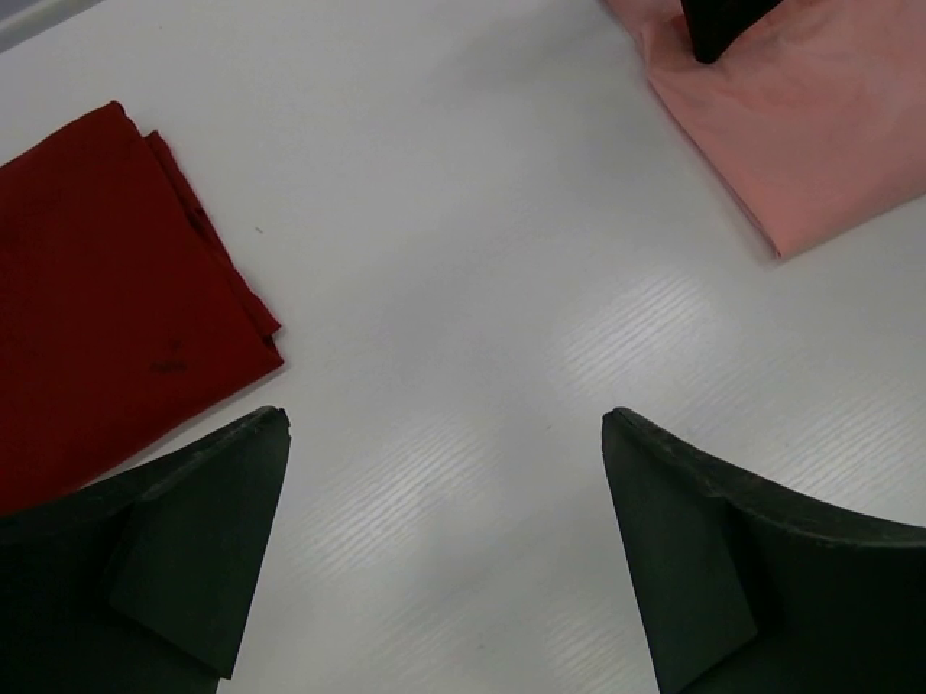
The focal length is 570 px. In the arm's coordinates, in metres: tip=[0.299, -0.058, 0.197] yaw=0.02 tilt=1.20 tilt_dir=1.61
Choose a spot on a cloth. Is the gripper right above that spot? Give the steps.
Cloth: at (133, 326)
Going straight down, the gripper lands at: (477, 480)
Offset right in the image ≈ -0.198 m
Offset up in the image ≈ 0.087 m
Image right, in the arm's axes = (cos(yaw), sin(yaw)) = (cos(0.02), sin(0.02)) = (1.000, 0.020)
Image up, in the arm's axes = (-sin(yaw), cos(yaw)) = (-0.020, 1.000)
Move = offset right × image right + offset up × image up = -0.198 × (1.000, 0.020) + 0.087 × (-0.020, 1.000) = (-0.200, 0.083) m
New position = tip + move = (0.299, -0.058) + (-0.200, 0.083) = (0.099, 0.025) m
Length of the move = √((-0.200)² + 0.083²) = 0.217 m
Lined up (within 0.02 m)? 0.217 ≥ 0.02, so no
